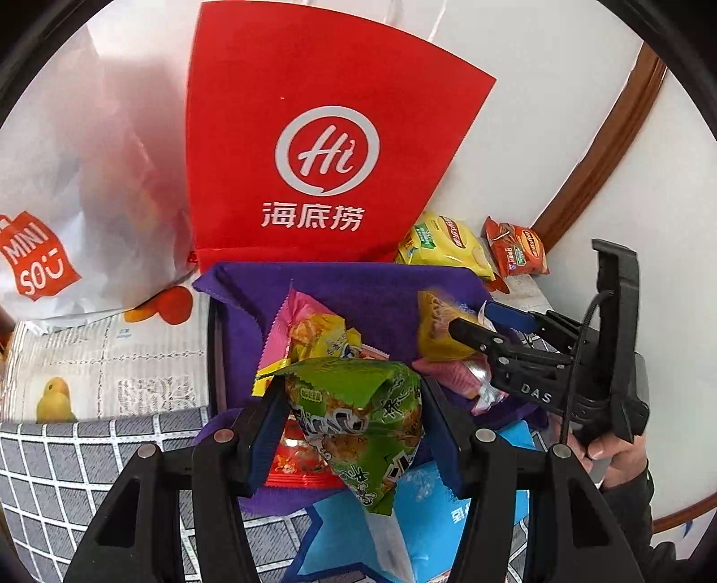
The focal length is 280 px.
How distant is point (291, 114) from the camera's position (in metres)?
0.16

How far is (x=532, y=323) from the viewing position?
212mm

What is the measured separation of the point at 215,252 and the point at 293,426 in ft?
0.59

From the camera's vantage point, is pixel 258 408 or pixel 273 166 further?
pixel 273 166

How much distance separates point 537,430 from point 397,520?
243mm

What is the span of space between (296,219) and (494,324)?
0.799 ft

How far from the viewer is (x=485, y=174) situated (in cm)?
38.6

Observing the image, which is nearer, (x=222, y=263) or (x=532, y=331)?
(x=532, y=331)

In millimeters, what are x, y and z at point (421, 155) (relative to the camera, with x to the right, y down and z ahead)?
(60, -137, 211)

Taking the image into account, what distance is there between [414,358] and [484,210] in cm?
35.7

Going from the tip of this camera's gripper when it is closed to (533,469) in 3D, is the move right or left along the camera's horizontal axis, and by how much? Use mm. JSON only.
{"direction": "right", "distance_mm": 52}

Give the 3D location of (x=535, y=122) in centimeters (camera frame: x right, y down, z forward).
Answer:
(30.2, -31.1, 29.9)

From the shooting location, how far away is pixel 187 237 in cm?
25.2

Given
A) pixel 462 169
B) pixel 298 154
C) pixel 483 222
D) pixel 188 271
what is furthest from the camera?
pixel 483 222

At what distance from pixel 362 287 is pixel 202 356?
0.18 metres

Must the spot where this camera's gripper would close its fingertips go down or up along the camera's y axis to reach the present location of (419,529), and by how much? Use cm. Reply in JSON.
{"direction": "down", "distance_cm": 10.4}

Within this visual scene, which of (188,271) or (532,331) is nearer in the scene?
(532,331)

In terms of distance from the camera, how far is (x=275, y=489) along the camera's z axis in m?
0.14

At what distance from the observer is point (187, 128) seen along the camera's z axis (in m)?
0.14

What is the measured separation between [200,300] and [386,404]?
9.47 inches

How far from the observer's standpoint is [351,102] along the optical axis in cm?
15.9

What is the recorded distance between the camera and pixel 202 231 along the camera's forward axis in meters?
0.22

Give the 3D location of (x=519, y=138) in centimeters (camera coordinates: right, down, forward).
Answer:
(27.5, -28.5, 32.7)

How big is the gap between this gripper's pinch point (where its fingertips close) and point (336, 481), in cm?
7.9

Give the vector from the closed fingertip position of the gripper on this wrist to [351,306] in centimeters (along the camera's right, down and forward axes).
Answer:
(-0.1, -3.9, 16.6)

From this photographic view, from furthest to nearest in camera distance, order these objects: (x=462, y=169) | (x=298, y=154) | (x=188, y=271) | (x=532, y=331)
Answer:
(x=462, y=169)
(x=188, y=271)
(x=532, y=331)
(x=298, y=154)

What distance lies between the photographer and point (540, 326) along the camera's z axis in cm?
20.7
